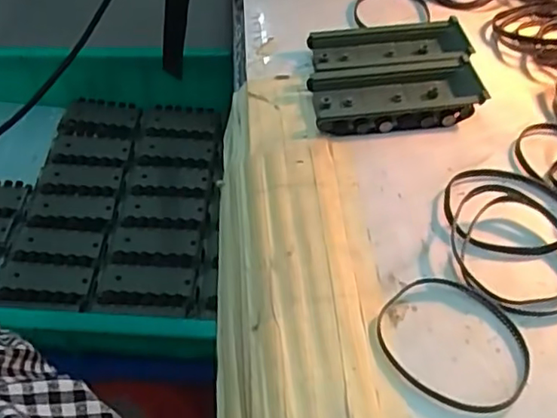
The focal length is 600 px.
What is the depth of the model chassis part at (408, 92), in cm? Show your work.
Endpoints: (312, 106), (486, 90)
Physical size ≈ 10.7 cm
Apparent size = sqrt((486 - 312)^2 + (106 - 90)^2) = 175 px
Distance = focal length * physical size / apparent size = 600 * 10.7 / 175 = 36.7 cm
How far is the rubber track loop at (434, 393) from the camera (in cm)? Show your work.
Endpoints: (387, 300), (522, 393)
Physical size ≈ 7.3 cm
Apparent size = sqrt((522 - 387)^2 + (393 - 300)^2) = 164 px
Distance = focal length * physical size / apparent size = 600 * 7.3 / 164 = 26.7 cm
